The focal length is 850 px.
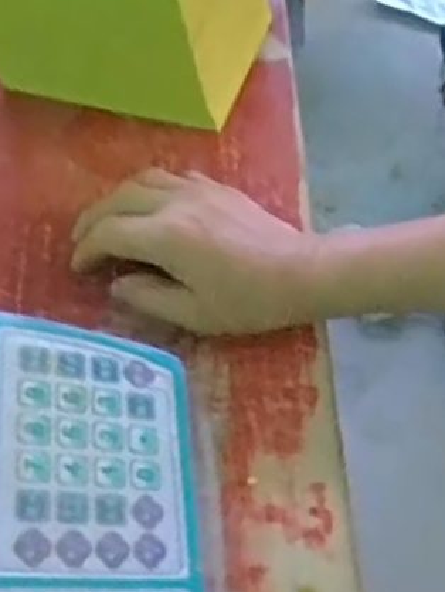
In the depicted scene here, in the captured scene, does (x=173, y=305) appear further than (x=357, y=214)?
No

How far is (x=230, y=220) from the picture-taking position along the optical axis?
46.2cm

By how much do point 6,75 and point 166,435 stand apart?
30.5 cm

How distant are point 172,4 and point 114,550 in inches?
11.85

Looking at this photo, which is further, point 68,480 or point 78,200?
point 78,200

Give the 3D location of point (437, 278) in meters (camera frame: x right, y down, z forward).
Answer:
(0.107, -0.009, 0.417)

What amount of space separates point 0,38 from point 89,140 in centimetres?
8.1

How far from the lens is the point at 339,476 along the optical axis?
43.4cm

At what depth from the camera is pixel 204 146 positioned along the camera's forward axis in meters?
0.557

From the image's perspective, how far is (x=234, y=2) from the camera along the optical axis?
1.824 ft

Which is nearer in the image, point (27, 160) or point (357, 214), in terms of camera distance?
point (27, 160)

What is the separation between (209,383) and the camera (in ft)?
1.526

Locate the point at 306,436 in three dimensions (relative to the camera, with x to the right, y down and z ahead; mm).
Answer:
(45, 75, 443)

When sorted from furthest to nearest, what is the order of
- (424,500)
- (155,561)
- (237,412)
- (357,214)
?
(357,214) > (424,500) > (237,412) > (155,561)

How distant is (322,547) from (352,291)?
131 mm

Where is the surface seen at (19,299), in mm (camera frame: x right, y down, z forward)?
(-120, 3, 510)

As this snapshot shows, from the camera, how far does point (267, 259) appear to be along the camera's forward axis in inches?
17.37

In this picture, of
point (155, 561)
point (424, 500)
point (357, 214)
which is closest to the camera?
point (155, 561)

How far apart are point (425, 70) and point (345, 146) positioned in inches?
8.98

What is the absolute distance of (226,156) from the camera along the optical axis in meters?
0.554

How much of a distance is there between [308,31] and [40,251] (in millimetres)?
1529

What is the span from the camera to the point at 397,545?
122.1 cm

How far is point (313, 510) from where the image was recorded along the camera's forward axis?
1.382 feet
